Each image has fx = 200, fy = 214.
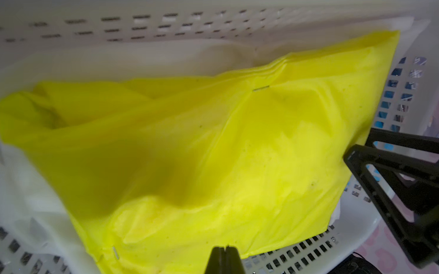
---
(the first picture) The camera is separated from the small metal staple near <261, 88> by 12cm.
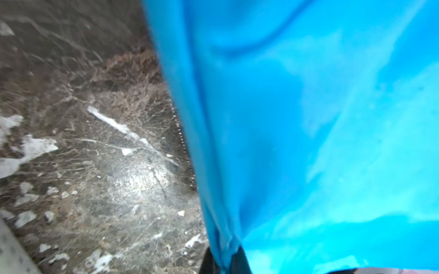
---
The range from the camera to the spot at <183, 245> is 22cm.
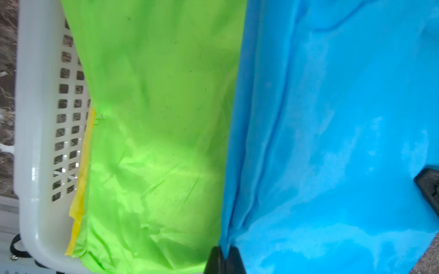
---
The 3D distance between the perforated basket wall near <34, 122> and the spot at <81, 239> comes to 9cm.
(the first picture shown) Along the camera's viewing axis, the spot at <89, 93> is 11cm out.
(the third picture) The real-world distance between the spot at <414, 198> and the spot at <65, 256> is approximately 30cm.
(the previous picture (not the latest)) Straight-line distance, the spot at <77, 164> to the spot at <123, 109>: 5cm.
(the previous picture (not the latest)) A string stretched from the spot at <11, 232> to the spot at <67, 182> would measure 5cm.
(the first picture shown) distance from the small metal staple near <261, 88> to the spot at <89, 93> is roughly 10cm
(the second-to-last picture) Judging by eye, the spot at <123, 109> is 16cm from the camera.
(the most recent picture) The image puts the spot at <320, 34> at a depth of 10cm.
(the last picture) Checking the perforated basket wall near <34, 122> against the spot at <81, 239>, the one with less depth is the perforated basket wall near <34, 122>.
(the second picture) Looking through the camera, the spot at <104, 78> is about 15cm away.
